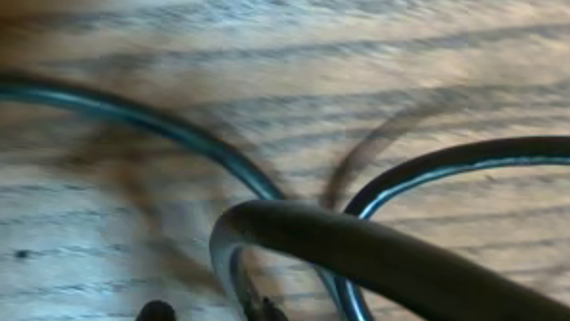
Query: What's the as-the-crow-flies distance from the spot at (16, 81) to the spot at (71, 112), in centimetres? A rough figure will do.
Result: roughly 1 centimetre
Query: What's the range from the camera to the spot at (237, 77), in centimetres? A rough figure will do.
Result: Around 10 centimetres.
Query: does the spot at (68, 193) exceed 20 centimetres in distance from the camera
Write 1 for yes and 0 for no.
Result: 0
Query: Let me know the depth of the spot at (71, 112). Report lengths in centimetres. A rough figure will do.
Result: Looks like 10 centimetres.
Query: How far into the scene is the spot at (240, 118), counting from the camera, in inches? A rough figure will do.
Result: The camera is 4 inches from the spot at (240, 118).
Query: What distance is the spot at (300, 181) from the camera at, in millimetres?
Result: Around 117 millimetres.
